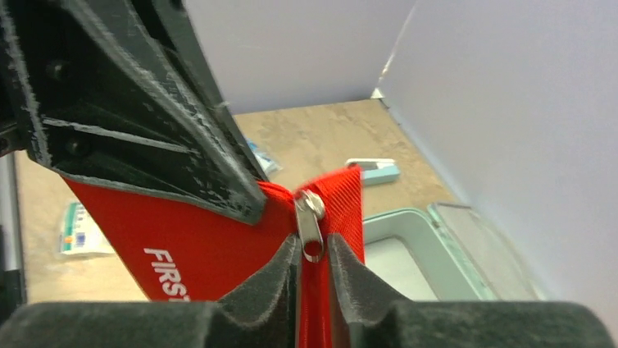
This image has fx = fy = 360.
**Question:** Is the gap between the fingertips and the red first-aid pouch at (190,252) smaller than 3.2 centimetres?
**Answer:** No.

